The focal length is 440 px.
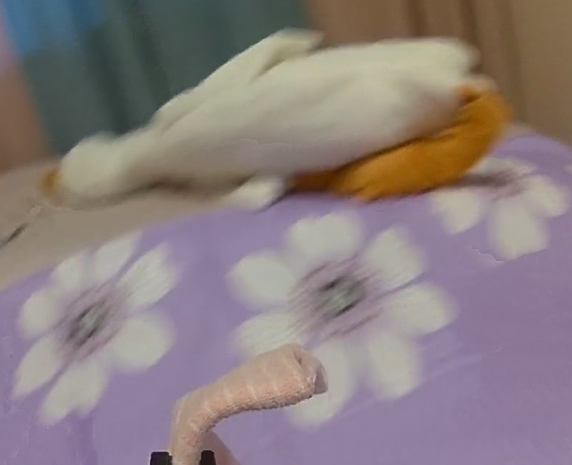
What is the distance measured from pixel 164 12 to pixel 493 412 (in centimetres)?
119.7

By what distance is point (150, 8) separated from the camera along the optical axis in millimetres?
1099

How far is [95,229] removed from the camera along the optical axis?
68.6cm

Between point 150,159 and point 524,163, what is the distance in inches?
23.61

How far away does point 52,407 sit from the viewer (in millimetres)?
402

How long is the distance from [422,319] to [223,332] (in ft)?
0.68

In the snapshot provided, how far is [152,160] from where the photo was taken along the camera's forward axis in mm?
692

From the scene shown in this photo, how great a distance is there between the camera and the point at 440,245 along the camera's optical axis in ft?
1.71

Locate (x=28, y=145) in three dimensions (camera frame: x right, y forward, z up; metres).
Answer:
(-0.761, 1.200, 0.313)

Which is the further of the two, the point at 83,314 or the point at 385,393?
the point at 83,314

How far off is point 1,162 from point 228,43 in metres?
0.78

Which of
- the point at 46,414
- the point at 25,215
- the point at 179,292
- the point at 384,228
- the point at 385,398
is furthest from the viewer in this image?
the point at 25,215

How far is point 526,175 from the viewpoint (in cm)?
60.8

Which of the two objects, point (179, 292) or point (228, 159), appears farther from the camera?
point (228, 159)

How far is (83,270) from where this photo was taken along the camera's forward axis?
0.54m

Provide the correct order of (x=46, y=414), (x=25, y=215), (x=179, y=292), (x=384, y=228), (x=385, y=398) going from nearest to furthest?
(x=385, y=398), (x=46, y=414), (x=179, y=292), (x=384, y=228), (x=25, y=215)

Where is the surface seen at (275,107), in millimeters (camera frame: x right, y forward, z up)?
(-7, 557, 160)

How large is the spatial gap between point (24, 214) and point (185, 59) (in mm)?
637

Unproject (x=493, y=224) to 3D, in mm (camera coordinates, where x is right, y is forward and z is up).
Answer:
(274, 544, 26)

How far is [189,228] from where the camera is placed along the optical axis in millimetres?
574

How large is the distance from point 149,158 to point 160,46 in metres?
0.62

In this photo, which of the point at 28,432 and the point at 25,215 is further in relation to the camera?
the point at 25,215

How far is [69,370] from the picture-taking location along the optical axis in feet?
1.46
